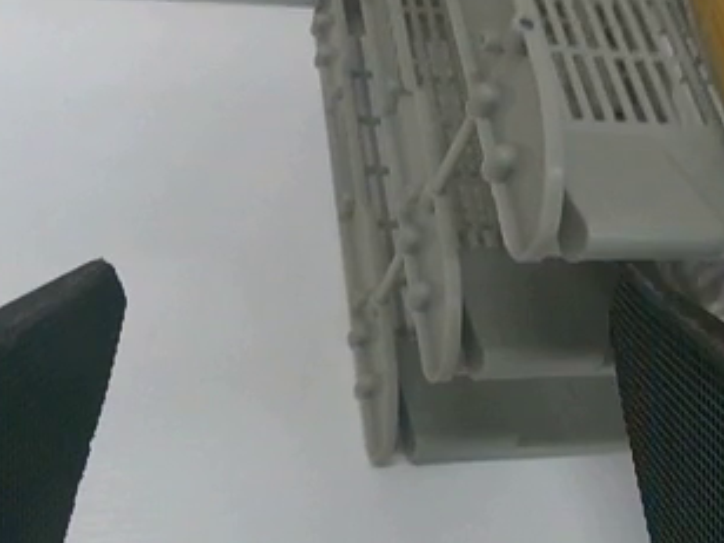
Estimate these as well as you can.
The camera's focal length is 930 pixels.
Point column 680, row 508 and point column 551, row 492: which is further from the camera?
Answer: point column 551, row 492
Point column 565, row 323 and point column 48, row 459: which is further from the camera?
Answer: point column 565, row 323
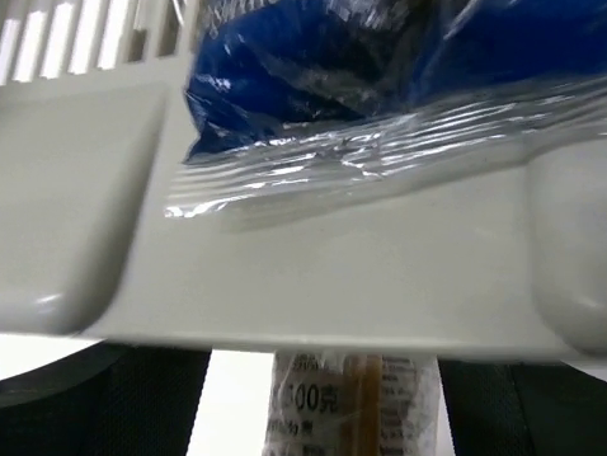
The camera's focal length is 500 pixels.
Point column 81, row 285 and point column 520, row 170: which is further from the camera?
Answer: point column 81, row 285
Point column 572, row 305 and point column 88, row 287: which is further from the camera?
Answer: point column 88, row 287
